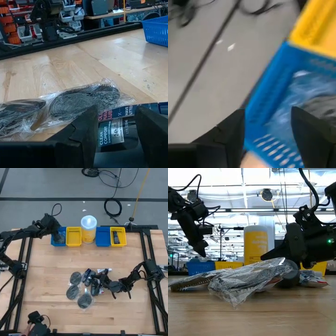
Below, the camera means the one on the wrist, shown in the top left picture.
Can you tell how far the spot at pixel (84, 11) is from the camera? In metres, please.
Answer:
approx. 2.155 metres
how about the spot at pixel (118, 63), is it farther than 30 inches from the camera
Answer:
no
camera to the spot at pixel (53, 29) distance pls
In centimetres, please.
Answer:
approx. 50.9 centimetres
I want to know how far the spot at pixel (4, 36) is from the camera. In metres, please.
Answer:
approx. 2.433 metres
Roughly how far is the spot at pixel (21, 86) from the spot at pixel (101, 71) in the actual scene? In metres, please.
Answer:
approx. 0.150 metres
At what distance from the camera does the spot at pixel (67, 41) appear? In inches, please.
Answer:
approx. 20.8 inches
